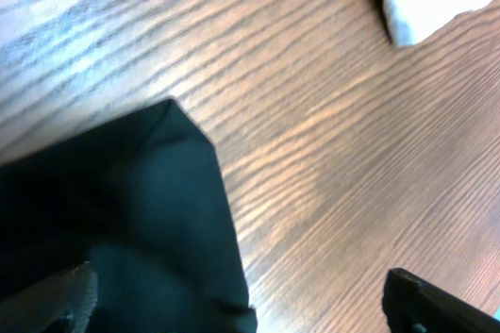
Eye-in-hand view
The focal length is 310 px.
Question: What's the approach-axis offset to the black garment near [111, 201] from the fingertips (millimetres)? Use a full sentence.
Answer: Along the tool axis, the black garment near [111, 201] sits beyond the tool tip by 68 mm.

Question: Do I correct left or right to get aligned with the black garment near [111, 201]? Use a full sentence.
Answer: Aligning the TCP with the black garment near [111, 201] requires a shift to the left.

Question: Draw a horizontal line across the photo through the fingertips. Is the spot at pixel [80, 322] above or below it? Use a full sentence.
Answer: The spot at pixel [80, 322] appears below the fingertips in the photo.

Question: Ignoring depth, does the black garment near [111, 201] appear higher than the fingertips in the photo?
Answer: Yes.

